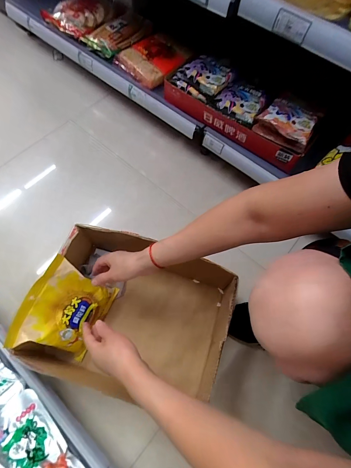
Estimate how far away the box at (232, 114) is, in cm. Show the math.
Edges: (175, 70), (307, 147)
True size ≈ 39.6 cm
Size in pixels = √((307 − 175)² + (147 − 70)²) = 153 px
Focal length ≈ 260 px
Distance = focal length × true size ÷ size in pixels = 260 × 39.6 ÷ 153 = 67.3 cm
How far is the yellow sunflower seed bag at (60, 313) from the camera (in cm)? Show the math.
Edges: (61, 254), (8, 350)
True size ≈ 22.2 cm
Size in pixels = √((61 − 8)² + (350 − 254)²) = 110 px
Distance = focal length × true size ÷ size in pixels = 260 × 22.2 ÷ 110 = 52.5 cm
